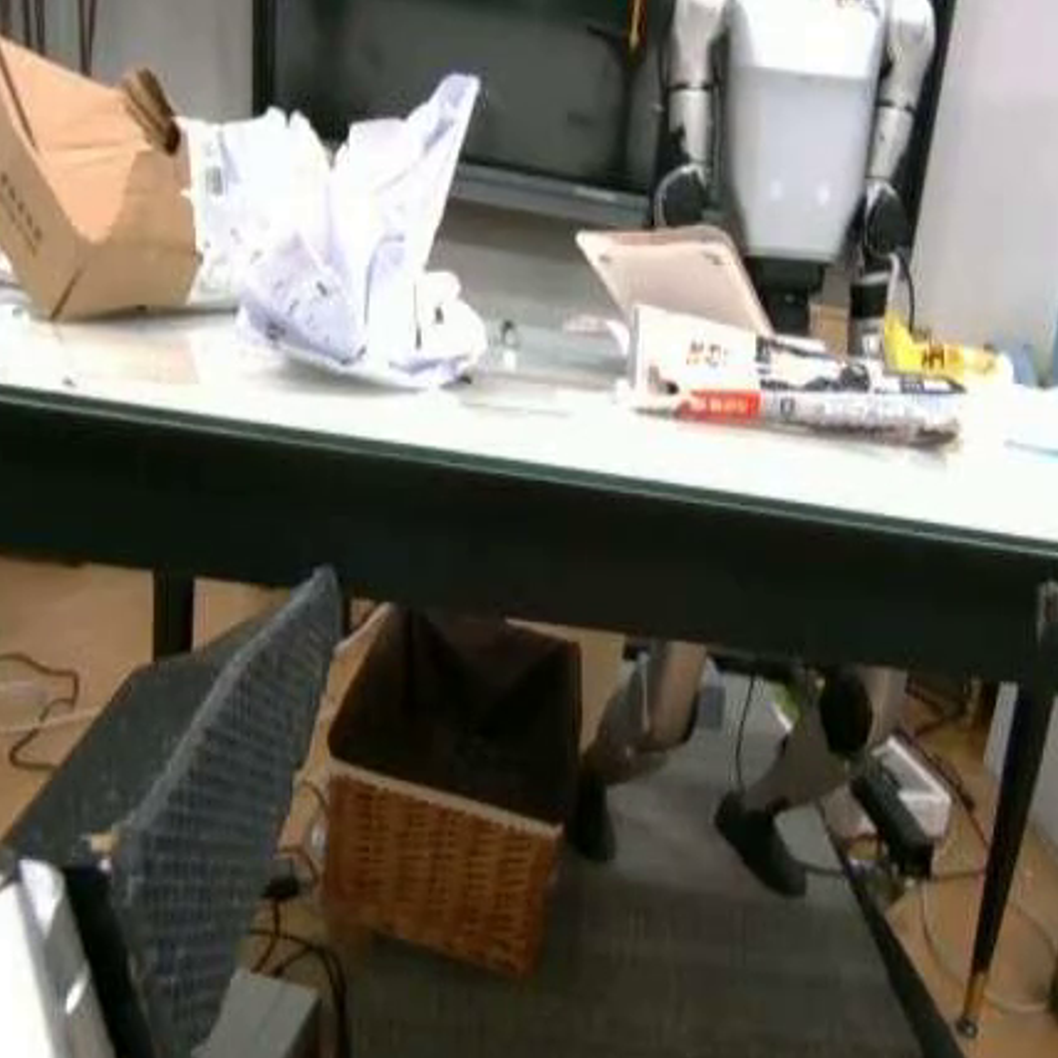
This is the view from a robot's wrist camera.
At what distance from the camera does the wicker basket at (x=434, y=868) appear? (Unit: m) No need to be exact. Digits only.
1.05
